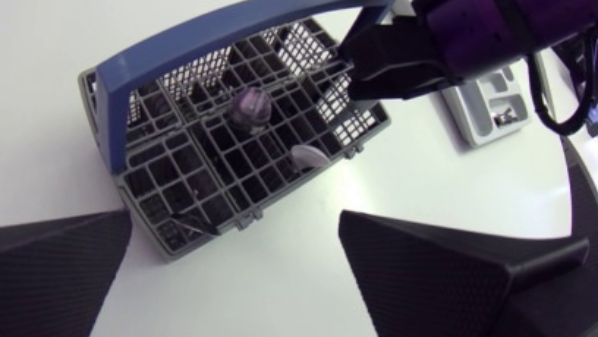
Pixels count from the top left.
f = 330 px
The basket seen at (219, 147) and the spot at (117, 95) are 11.3 cm apart.
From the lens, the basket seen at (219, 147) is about 22.9 cm away.
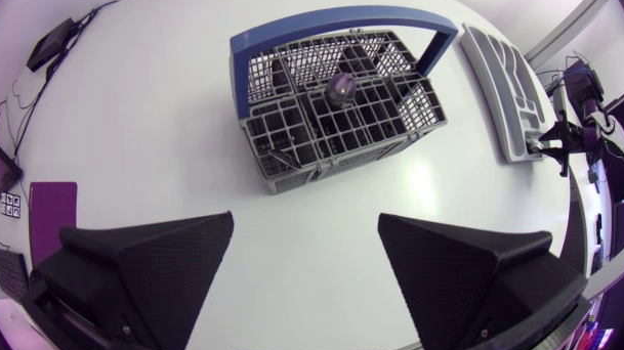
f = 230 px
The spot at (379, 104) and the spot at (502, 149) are 37.7 cm apart.
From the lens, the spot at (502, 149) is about 37.7 cm away.
